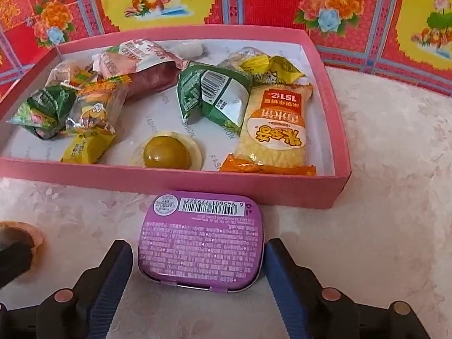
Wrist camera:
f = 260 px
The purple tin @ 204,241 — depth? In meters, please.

About 0.111 m.

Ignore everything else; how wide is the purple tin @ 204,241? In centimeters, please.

About 5.6 cm.

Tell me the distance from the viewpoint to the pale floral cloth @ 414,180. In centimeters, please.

About 13.4 cm.

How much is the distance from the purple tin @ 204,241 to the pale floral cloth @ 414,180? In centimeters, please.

About 15.1 cm.

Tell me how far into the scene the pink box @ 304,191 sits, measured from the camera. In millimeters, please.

About 119 mm.

